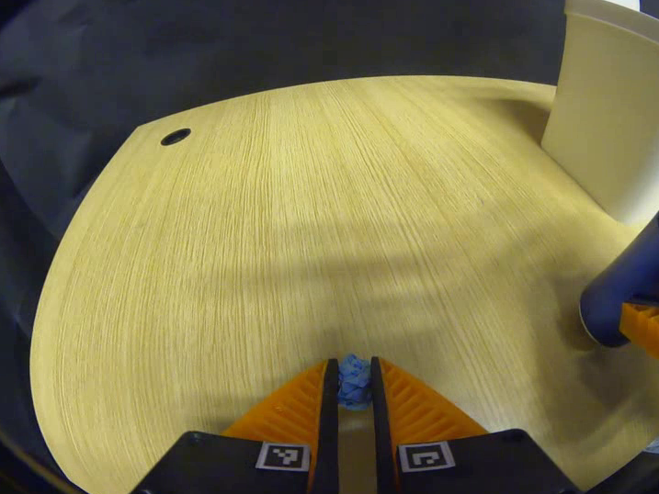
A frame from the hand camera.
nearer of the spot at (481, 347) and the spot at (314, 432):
the spot at (314, 432)
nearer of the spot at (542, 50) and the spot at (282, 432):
the spot at (282, 432)
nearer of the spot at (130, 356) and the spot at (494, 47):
the spot at (130, 356)
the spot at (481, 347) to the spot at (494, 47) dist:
0.551 m
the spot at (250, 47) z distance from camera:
0.361 m
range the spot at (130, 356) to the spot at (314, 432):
0.149 m
